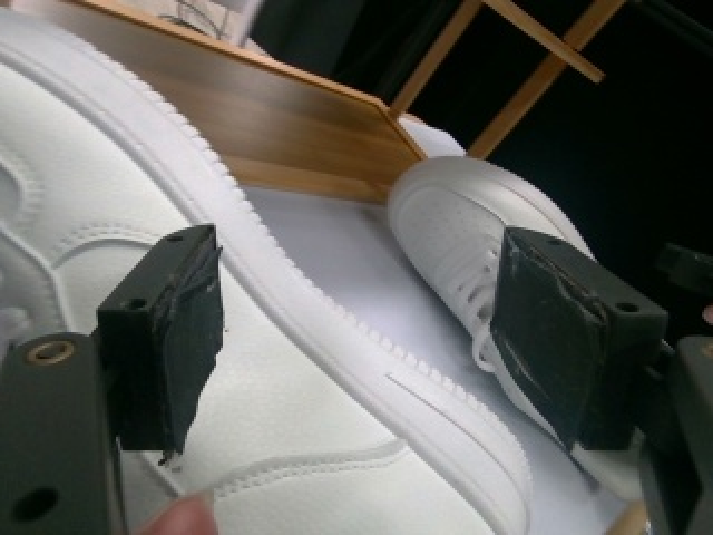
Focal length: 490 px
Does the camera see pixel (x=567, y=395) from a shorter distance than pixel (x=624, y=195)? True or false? True.
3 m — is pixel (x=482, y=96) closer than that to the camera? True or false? True.
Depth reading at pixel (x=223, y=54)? 0.5 m.
